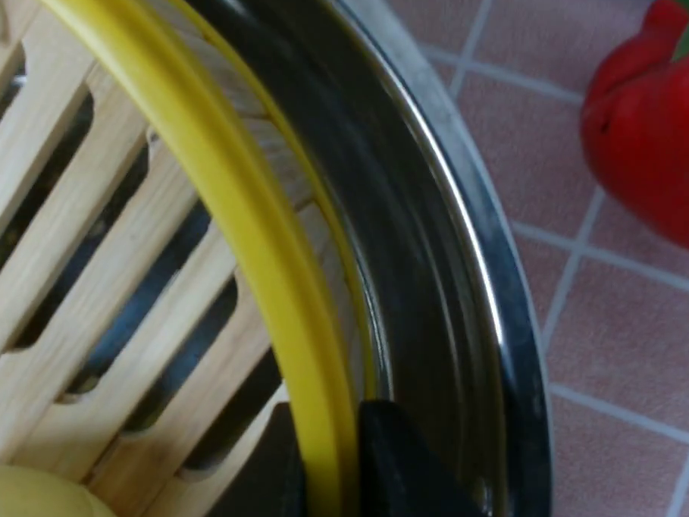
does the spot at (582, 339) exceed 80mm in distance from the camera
yes

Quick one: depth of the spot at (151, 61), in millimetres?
roughly 82mm

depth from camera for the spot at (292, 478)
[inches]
roughly 3.5in

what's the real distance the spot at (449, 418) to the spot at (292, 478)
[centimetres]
roughly 6.2cm

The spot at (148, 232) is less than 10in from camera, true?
yes

